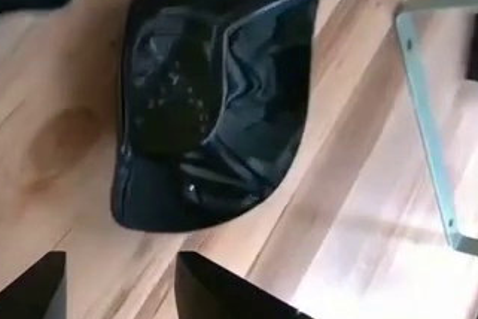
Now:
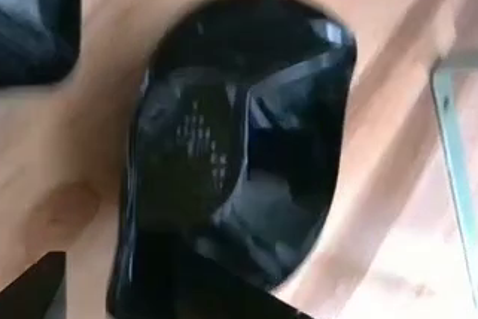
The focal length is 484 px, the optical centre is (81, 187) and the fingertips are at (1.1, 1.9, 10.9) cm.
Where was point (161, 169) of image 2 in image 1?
[151, 100]
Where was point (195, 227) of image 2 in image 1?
[185, 152]
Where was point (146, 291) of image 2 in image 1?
[144, 206]
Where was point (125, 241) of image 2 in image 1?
[122, 162]
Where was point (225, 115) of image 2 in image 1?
[205, 49]
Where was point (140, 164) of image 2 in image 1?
[132, 96]
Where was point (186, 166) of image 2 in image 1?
[173, 97]
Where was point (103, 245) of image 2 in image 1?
[104, 166]
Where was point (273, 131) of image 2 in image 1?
[246, 59]
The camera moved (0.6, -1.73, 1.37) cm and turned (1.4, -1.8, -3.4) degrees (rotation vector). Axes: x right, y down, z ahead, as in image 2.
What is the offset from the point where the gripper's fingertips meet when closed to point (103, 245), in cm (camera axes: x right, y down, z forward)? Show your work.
Match in image 1: (104, 166)
Lens distortion: small
With the camera's turn undone = (104, 166) rotated by (-1.4, 1.8, 3.4) degrees = (120, 180)
Shift in y = 180 − 245 = -65 px
Pixels from centre = 180 − 187 = -7 px
Depth = (focal length × move down − pixels from centre × move ahead) ÷ shift = (484 × (-1.73) − (-7) × 1.37) ÷ (-65) = (-837.32 − (-9.59)) ÷ (-65) = -827.73 ÷ (-65) = 12.7 cm
Right of the camera = (x − centre x) × depth ÷ focal length = (103 − 81) × 12.7 ÷ 484 = 0.6 cm
Down from the camera = (y − centre y) × depth ÷ focal length = (245 − 187) × 12.7 ÷ 484 = 1.5 cm
Offset = (right, down, depth) − fingertips = (0.6, 1.5, 12.7) − (1.1, 1.9, 10.9) = (-0.5, -0.4, 1.8) cm
Between the fingers? no
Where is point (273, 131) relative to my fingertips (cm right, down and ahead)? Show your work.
Match in image 1: (246, 59)
Lens distortion: small
With the camera's turn undone = (246, 59) rotated by (-1.4, 1.8, 3.4) degrees = (269, 81)
Shift in y = 81 − 131 = -50 px
Pixels from centre = 81 − 187 = -106 px
Depth = (focal length × move down − pixels from centre × move ahead) ÷ shift = (484 × (-1.73) − (-106) × 1.37) ÷ (-50) = (-837.32 − (-145.22)) ÷ (-50) = -692.1 ÷ (-50) = 13.8 cm
Right of the camera = (x − centre x) × depth ÷ focal length = (273 − 81) × 13.8 ÷ 484 = 5.5 cm
Down from the camera = (y − centre y) × depth ÷ focal length = (131 − 187) × 13.8 ÷ 484 = -1.6 cm
Offset = (right, down, depth) − fingertips = (5.5, -1.6, 13.8) − (1.1, 1.9, 10.9) = (4.4, -3.5, 2.9) cm
Between the fingers? no
